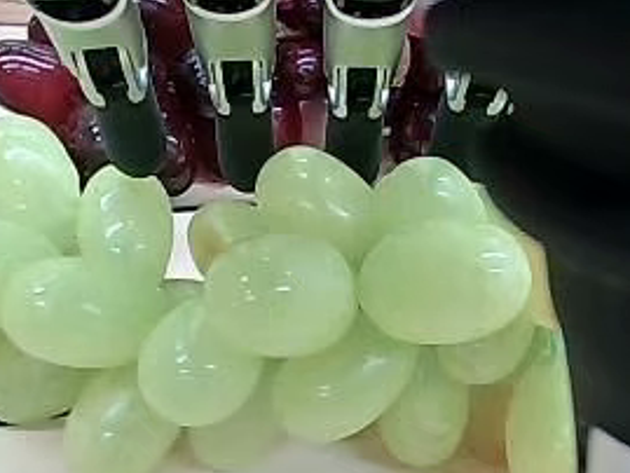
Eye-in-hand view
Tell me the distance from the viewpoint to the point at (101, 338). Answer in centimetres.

15.0 centimetres

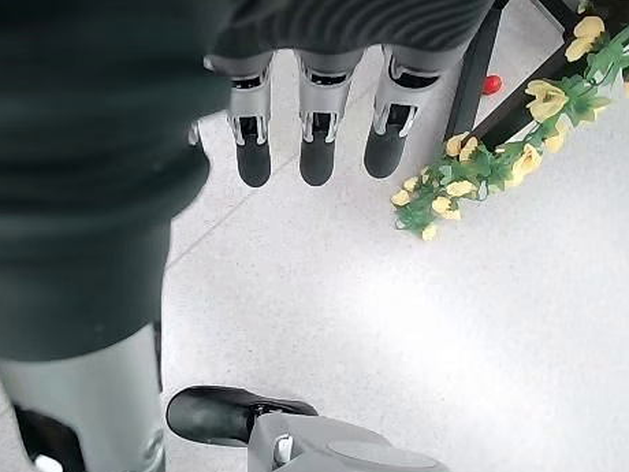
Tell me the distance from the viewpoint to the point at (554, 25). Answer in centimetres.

79.9 centimetres

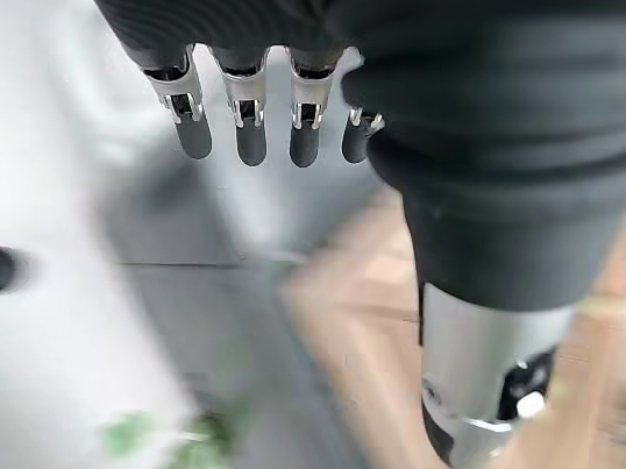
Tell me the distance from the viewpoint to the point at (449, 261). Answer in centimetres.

6.5 centimetres

